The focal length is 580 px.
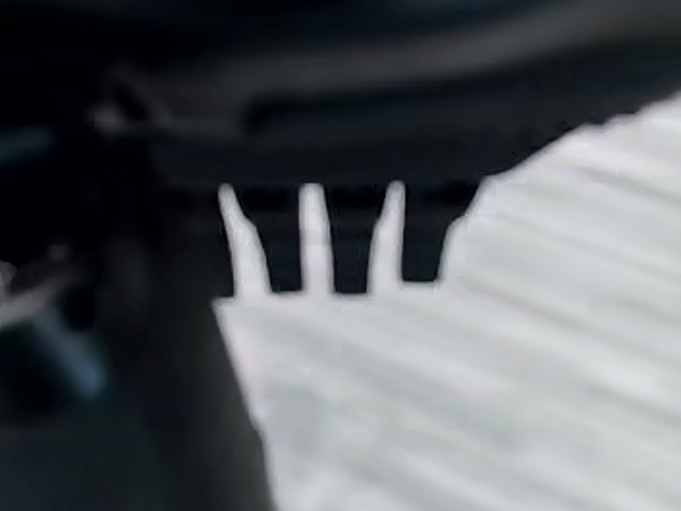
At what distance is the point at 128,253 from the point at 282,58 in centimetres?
2.0

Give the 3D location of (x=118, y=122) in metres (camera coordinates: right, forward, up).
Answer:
(-0.018, 0.049, 0.011)

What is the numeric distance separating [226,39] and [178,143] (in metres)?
0.011

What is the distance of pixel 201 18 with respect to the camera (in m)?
0.045

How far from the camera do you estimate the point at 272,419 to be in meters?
0.623

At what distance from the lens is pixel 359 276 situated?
153 millimetres

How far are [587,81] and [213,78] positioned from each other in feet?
0.113

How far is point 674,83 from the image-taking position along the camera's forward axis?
0.197 feet

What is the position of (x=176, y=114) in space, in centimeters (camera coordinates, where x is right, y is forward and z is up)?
(-1.4, 5.0, 1.2)

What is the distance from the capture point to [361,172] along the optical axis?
6.2cm

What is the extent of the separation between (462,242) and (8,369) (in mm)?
676

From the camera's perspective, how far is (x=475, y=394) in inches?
24.41

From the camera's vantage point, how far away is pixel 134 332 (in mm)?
45

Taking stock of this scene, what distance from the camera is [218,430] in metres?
0.056

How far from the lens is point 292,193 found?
90 millimetres

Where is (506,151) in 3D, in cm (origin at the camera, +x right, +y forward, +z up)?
(1.8, 6.3, 1.1)
